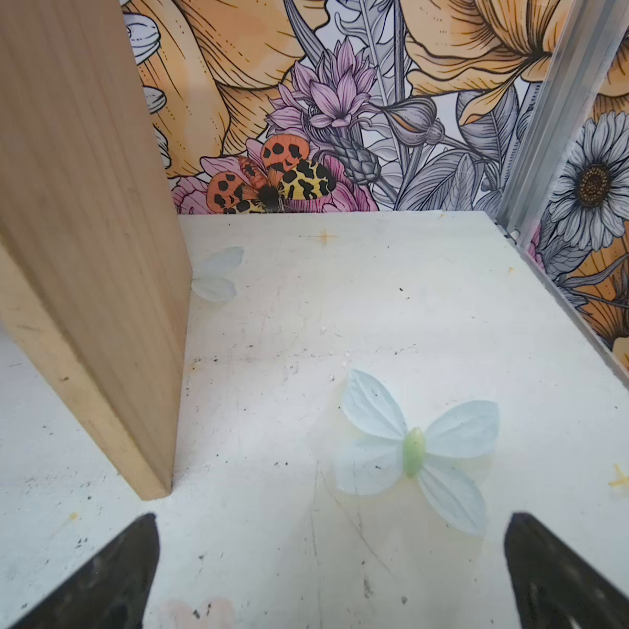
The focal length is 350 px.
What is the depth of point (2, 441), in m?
0.209
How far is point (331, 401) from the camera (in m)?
0.235
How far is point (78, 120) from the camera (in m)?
0.133
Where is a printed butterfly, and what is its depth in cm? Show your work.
Pixel: (289, 177)
Opposite edges: (206, 198), (312, 161)
Apparent size = √((312 - 206)² + (198 - 161)²) = 112 px
True size ≈ 13.2 cm
Distance = focal length × true size / apparent size = 350 × 13.2 / 112 = 41.2 cm
